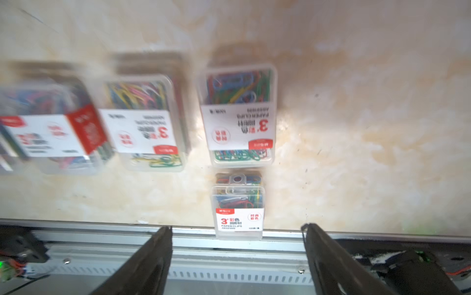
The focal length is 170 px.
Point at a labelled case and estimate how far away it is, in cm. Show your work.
Pixel: (238, 192)
Edge pixels: (212, 205), (264, 205)
Span in the image = 264 - 212 = 52 px
True span: about 5.1 cm
Depth = focal length * true span / span in the image = 170 * 5.1 / 52 = 16.7 cm
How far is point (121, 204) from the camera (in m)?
0.20
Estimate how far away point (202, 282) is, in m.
0.27
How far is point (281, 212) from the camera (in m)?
0.20
